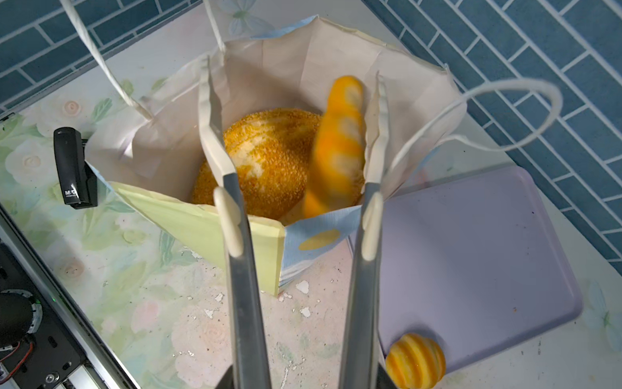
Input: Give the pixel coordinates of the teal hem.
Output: No teal hem in this image.
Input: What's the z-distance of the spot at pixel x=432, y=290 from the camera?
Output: About 17.2 inches.
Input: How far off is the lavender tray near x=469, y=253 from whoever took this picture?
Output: About 18.5 inches.
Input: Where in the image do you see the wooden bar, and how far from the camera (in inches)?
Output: Wooden bar not found.
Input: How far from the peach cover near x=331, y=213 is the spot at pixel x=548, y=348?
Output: Not in view.
